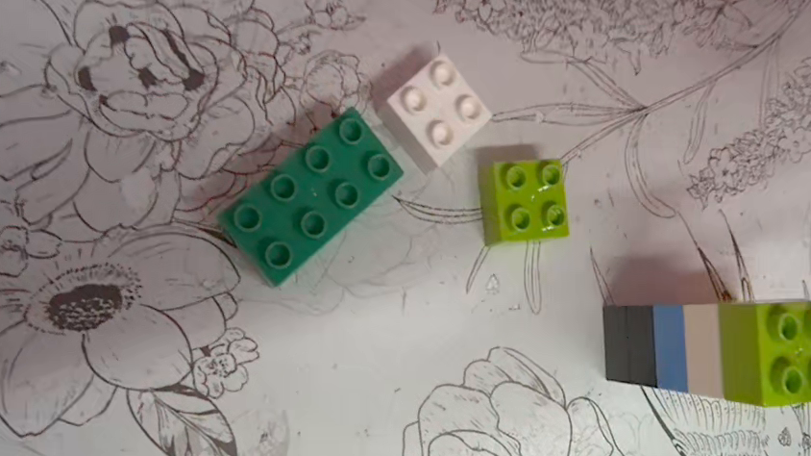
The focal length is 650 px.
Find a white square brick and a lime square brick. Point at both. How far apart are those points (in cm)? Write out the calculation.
White square brick: at (437, 113), depth ≈ 25.5 cm
Lime square brick: at (520, 189), depth ≈ 26.4 cm
Difference across the image ≈ 4.3 cm
Depth difference = 26.4 − 25.5 = 0.9 cm
Total distance = √(difference across the image² + depth difference²) = √(4.3² + 0.9²) = 4.4 cm
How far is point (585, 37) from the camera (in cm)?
30.4
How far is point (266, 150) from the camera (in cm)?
25.0
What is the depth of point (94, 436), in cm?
22.3
